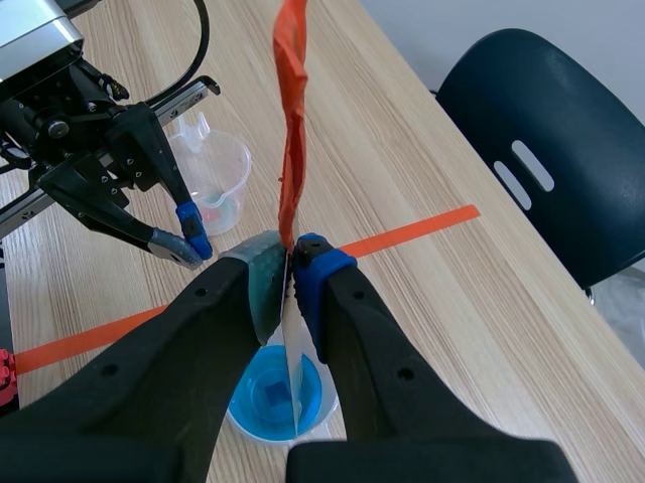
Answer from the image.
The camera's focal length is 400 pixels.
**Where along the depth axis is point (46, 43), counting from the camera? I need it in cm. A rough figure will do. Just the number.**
19

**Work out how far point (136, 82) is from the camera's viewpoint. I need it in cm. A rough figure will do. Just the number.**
55

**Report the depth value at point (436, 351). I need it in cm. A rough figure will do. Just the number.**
42

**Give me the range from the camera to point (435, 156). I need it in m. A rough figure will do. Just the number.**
0.57

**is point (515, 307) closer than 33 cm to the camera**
nope

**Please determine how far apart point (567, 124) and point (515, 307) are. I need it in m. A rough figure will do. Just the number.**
0.34

